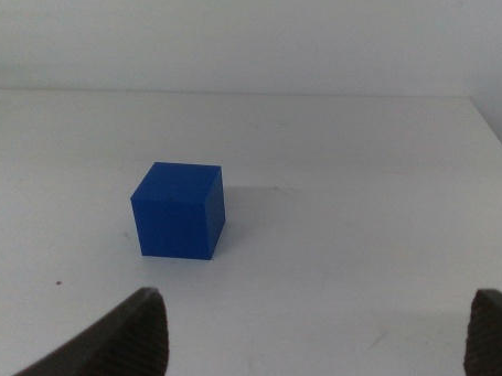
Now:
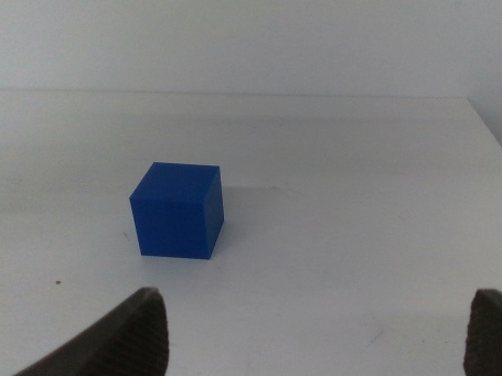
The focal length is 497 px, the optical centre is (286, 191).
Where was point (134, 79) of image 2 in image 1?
[135, 79]
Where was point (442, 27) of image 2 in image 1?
[444, 26]
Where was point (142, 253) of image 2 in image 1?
[143, 253]
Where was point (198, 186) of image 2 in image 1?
[199, 187]
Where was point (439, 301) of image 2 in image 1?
[441, 302]
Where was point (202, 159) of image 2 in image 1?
[204, 159]
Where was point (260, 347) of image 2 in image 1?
[262, 348]
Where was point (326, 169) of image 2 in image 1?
[327, 169]
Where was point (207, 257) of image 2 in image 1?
[209, 257]
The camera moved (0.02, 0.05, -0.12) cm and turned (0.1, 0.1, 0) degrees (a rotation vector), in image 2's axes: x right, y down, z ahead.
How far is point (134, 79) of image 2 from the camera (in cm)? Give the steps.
Match in image 1: (135, 79)
Lens distortion: small
With the camera's turn undone = (135, 79) rotated by (-0.1, -0.1, 0) degrees = (134, 80)
Disparity in y = 80 - 79 = 1 px, too small to triangulate
Estimated depth: about 63.6 cm
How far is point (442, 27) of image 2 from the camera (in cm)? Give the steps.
Match in image 1: (444, 26)
Lens distortion: small
With the camera's turn undone = (444, 26) rotated by (-0.1, -0.1, 0) degrees = (443, 27)
Disparity in x = 443 - 442 = 1 px, too small to triangulate
Estimated depth: about 59.2 cm
